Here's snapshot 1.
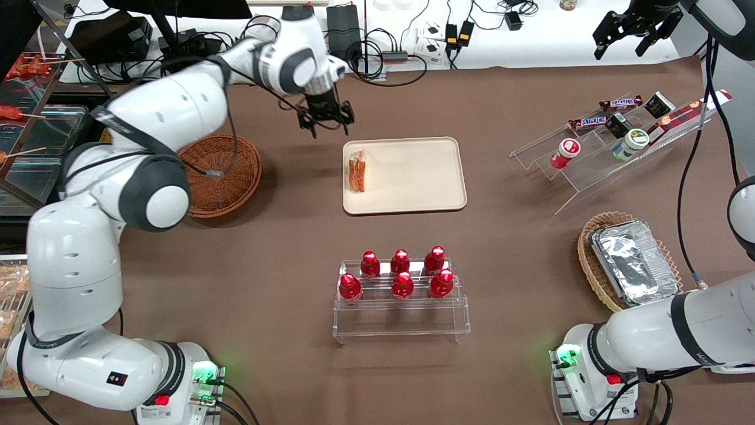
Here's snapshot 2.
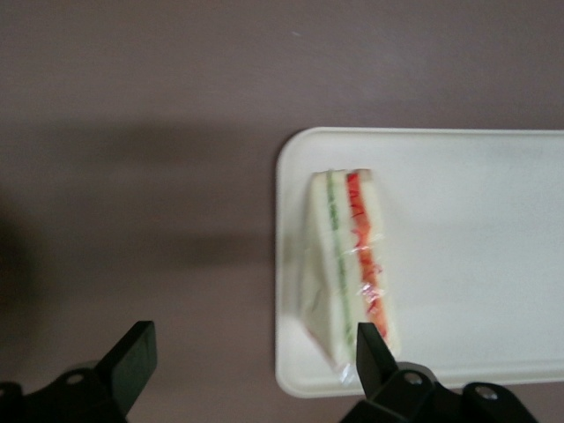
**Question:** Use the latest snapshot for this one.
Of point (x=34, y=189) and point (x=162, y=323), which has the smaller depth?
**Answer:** Point (x=34, y=189)

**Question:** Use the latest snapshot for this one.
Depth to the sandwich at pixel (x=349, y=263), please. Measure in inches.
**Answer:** Roughly 10.2 inches

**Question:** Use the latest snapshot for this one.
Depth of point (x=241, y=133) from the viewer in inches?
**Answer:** Roughly 10.7 inches

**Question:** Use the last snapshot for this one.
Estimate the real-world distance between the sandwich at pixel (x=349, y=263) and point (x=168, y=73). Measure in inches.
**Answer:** Roughly 7.7 inches

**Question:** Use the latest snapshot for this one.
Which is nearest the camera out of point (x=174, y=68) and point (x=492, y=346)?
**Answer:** Point (x=174, y=68)

